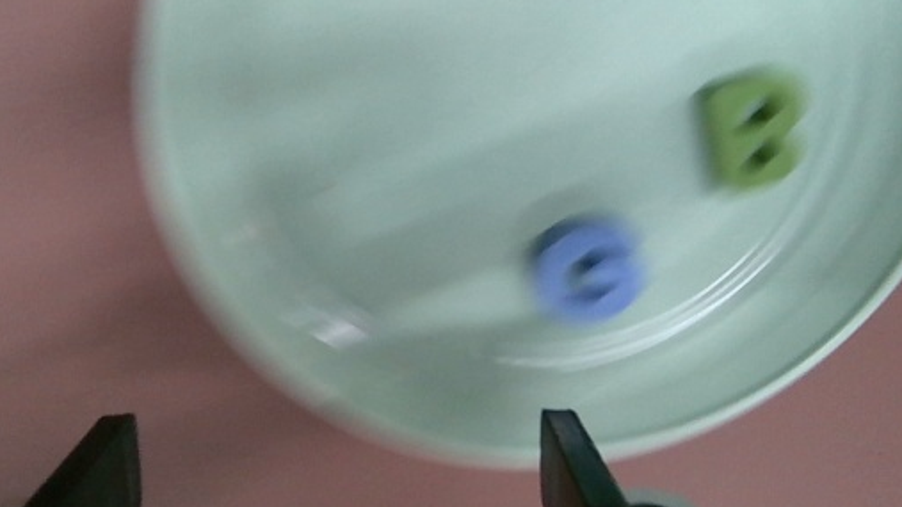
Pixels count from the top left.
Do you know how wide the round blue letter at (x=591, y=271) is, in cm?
About 3.0 cm, judging by the image.
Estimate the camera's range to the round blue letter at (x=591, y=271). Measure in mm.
Depth: 194 mm.
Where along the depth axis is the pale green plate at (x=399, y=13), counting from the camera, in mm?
Looks like 179 mm.
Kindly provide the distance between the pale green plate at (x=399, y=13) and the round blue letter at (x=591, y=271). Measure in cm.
It's about 8.9 cm.
